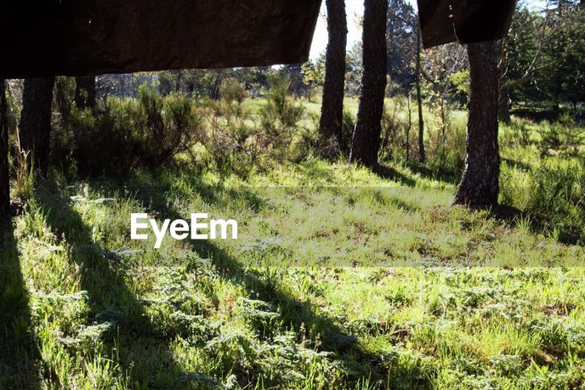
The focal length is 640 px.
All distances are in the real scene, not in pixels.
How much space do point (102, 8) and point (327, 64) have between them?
1329 cm

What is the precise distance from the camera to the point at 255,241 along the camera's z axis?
6790 millimetres

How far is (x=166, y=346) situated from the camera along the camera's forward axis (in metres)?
4.13

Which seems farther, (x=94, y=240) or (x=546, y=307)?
(x=94, y=240)

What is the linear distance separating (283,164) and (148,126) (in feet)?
8.75

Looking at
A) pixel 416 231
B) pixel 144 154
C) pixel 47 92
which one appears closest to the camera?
pixel 416 231

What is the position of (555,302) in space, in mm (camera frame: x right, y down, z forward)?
(2165, 895, 5367)

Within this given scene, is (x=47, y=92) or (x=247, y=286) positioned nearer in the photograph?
(x=247, y=286)

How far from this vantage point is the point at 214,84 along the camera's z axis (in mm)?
30674

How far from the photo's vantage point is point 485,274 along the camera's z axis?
6017 mm

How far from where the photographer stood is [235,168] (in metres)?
11.6

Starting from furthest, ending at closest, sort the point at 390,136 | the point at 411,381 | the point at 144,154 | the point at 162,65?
1. the point at 390,136
2. the point at 144,154
3. the point at 411,381
4. the point at 162,65

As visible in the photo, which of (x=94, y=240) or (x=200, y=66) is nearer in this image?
(x=200, y=66)

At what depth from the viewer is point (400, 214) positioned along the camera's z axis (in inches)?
336

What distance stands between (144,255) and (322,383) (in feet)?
9.26

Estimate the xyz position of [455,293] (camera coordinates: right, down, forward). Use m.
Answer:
(1.35, 0.82, 5.37)

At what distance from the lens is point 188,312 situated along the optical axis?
15.5 ft

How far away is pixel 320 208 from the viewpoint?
8.76 metres

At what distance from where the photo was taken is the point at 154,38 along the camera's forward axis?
5.44 feet

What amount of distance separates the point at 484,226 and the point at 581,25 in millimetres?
13791

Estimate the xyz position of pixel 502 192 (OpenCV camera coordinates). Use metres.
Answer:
(3.09, -0.03, 9.66)

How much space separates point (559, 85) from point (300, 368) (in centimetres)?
3363

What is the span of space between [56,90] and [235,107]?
775 cm
